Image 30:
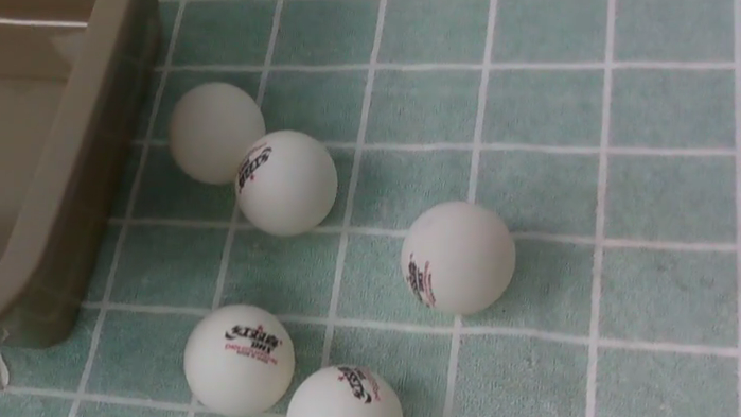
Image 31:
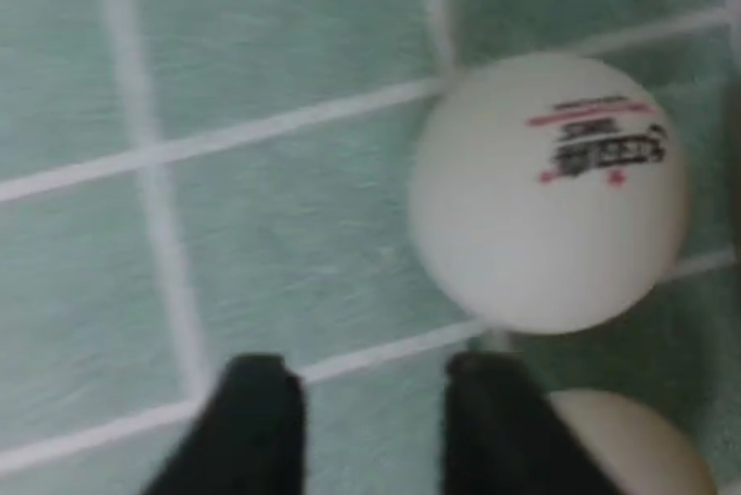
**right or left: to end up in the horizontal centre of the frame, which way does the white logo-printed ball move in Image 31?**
Left

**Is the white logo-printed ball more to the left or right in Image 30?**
Left

